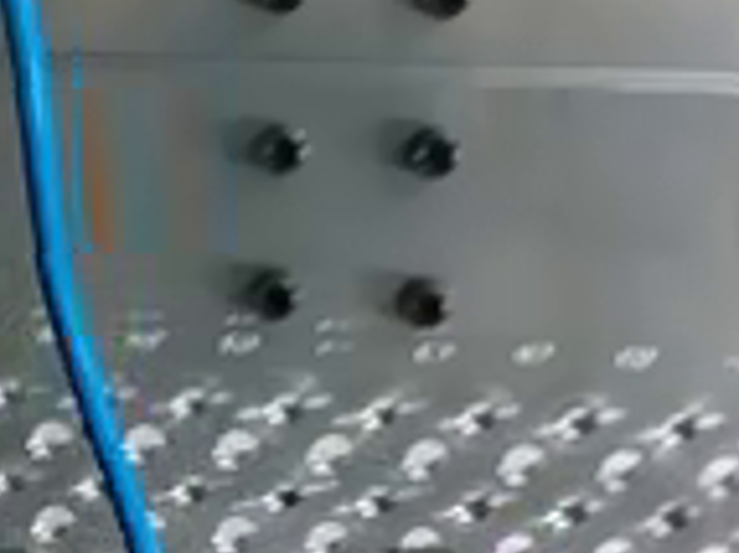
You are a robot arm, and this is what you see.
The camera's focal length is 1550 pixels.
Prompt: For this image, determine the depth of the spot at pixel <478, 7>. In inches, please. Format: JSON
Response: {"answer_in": 11.9}

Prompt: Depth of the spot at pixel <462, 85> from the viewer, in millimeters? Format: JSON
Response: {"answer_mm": 306}

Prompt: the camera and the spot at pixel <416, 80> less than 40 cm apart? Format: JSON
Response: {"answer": true}

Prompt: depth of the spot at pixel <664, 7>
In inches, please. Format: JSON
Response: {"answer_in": 11.9}

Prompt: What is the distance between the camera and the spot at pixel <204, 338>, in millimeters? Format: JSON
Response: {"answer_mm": 320}

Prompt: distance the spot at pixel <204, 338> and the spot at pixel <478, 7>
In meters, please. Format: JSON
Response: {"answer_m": 0.084}

